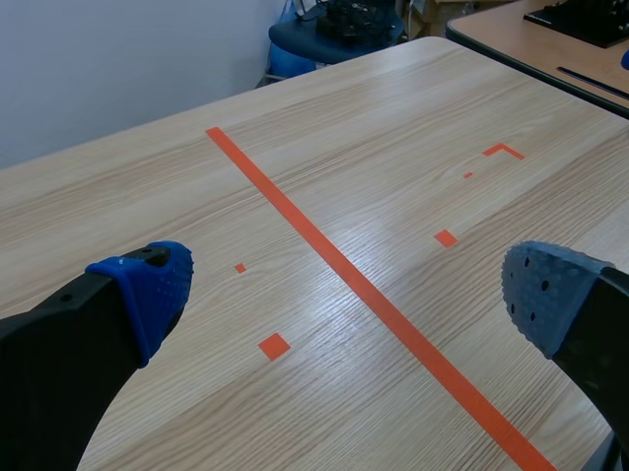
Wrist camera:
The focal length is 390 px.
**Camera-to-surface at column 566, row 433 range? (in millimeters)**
283 mm.

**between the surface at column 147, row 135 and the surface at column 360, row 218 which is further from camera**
The surface at column 147, row 135.

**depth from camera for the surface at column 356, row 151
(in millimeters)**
512 mm.

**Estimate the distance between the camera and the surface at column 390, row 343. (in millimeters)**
329 mm.

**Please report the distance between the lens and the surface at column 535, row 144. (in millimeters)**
537 mm.

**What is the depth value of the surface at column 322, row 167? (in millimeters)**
487 mm.

